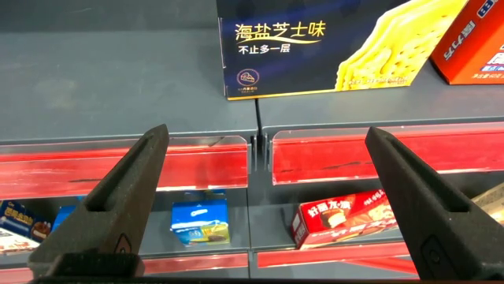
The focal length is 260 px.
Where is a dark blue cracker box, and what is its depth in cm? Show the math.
Position in the image: (200, 227)
Edge pixels: (171, 225), (228, 221)
Size in pixels = √((228 − 171)² + (225 − 221)²) = 57 px
Real size ≈ 9.5 cm
Depth = focal length × real size ÷ size in pixels = 260 × 9.5 ÷ 57 = 43.3 cm
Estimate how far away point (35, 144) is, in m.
0.186
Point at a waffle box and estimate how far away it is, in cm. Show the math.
Position in the image: (309, 46)
Edge pixels: (221, 50), (432, 50)
Size in pixels = 432 − 221 = 211 px
Real size ≈ 15.5 cm
Depth = focal length × real size ÷ size in pixels = 260 × 15.5 ÷ 211 = 19.1 cm
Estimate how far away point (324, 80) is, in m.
0.201
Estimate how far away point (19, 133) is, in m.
0.193
